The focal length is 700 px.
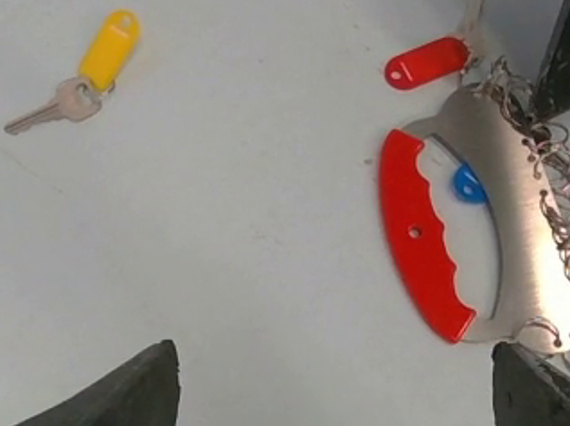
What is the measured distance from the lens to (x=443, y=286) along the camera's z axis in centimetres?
34.3

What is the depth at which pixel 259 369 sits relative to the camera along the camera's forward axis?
0.334 meters

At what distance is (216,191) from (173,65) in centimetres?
8.3

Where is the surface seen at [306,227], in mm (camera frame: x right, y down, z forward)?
(12, 8, 362)

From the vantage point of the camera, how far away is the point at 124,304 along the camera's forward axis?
1.155 ft

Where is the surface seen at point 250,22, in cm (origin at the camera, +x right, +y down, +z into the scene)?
(-1.9, -10.8, 41.6)

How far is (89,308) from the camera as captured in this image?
1.158ft

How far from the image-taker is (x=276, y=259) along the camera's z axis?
35.7cm

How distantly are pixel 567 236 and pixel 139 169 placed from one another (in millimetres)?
226

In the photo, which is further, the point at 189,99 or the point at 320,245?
the point at 189,99

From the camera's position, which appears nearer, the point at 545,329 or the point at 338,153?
the point at 545,329

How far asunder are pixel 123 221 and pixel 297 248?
91 mm

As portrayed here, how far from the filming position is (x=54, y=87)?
406mm

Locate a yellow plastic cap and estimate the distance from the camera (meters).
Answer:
(97, 60), 0.398 meters

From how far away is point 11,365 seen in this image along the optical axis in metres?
0.343

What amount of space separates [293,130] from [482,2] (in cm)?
13.8

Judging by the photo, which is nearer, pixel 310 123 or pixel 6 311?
pixel 6 311

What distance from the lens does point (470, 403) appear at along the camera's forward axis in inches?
12.64
